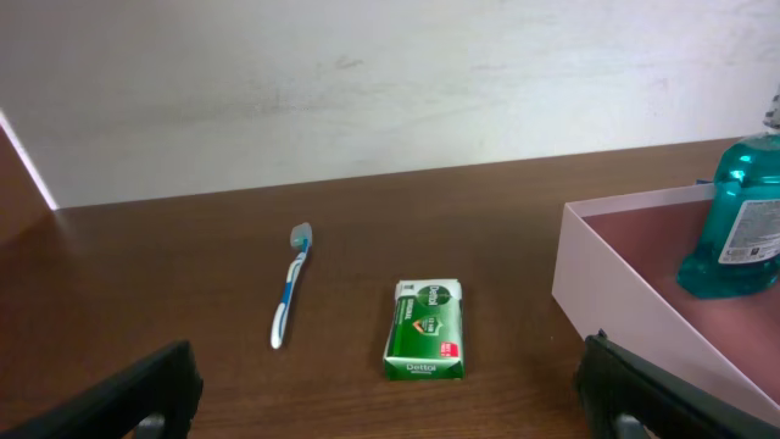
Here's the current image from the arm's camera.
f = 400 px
What left-right shift would put the TCP in line with the teal mouthwash bottle at pixel (729,268)?
Right: 26.3 centimeters.

Straight-line distance, gripper fingertips to the toothbrush at pixel (301,238)?
About 38.1 centimeters.

how far is the hand from the green packet at pixel (423,349) at the finger tips
About 19.6 centimeters.

Tell me whether the jaws would still fall short of the teal mouthwash bottle at pixel (729,268) once pushed 10 centimeters along their axis. (yes/no)
Yes.

